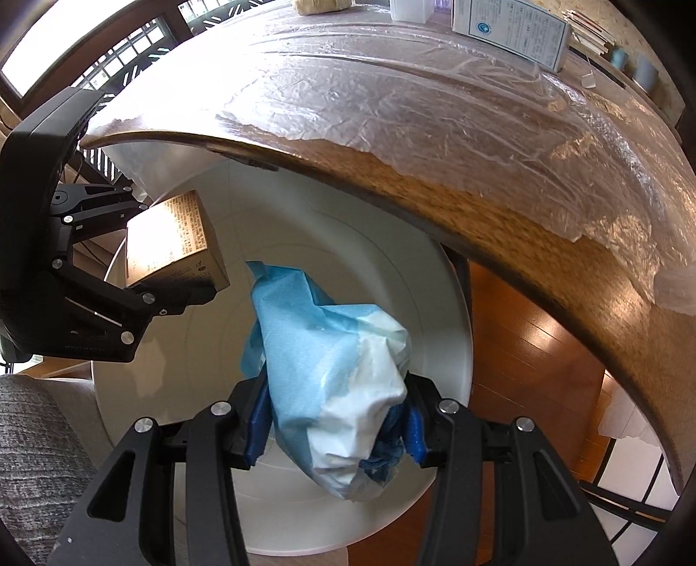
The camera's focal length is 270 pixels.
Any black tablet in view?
nope

Does point [367, 474] fall at a range of less than 3.6 centimeters from the camera?
nope

